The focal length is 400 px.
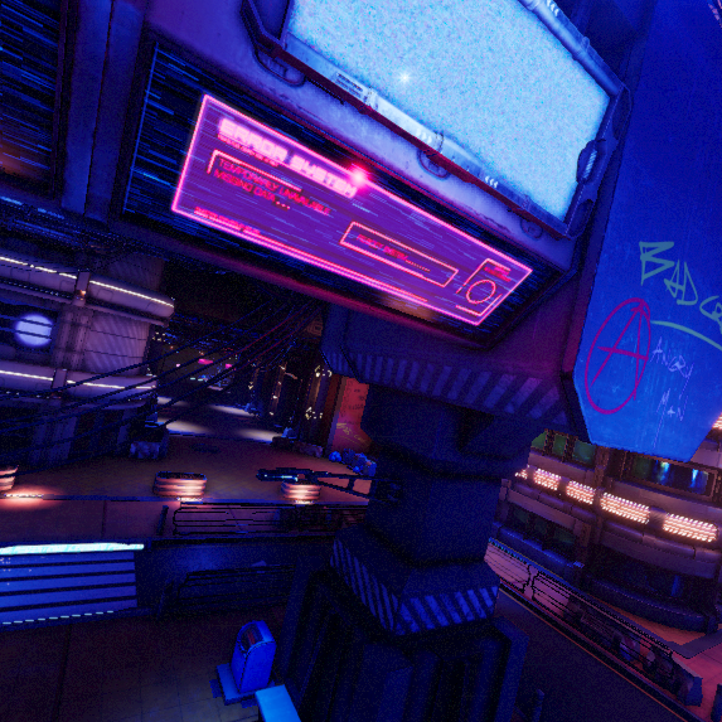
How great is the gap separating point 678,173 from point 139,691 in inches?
530

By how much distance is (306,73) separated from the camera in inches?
113

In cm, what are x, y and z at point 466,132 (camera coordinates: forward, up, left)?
(355, 198, -93)

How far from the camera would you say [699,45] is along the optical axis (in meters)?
5.48

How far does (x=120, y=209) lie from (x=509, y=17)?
3.61 metres

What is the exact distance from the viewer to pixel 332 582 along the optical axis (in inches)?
369

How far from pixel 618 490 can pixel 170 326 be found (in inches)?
1257

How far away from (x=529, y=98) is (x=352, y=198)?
1882 millimetres

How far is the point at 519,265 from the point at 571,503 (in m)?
19.5

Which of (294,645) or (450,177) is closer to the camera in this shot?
(450,177)

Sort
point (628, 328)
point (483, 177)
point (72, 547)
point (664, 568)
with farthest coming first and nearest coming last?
1. point (664, 568)
2. point (72, 547)
3. point (628, 328)
4. point (483, 177)

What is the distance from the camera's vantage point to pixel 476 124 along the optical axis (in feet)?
11.7

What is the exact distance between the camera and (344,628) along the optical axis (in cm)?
801

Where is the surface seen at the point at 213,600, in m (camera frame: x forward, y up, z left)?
(12.23, -7.35, 4.50)

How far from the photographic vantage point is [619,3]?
15.2 ft

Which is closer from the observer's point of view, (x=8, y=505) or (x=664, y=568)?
(x=8, y=505)

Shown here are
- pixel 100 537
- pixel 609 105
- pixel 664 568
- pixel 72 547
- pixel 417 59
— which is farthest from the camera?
pixel 664 568

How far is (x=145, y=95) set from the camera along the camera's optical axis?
2.89 m

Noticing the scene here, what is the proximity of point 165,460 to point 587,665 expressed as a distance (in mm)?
22333

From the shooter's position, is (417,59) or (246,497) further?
(246,497)

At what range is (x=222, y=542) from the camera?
15.9 metres

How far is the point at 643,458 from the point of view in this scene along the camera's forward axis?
1836 cm

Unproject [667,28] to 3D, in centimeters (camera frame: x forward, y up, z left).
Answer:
(502, 410, -379)
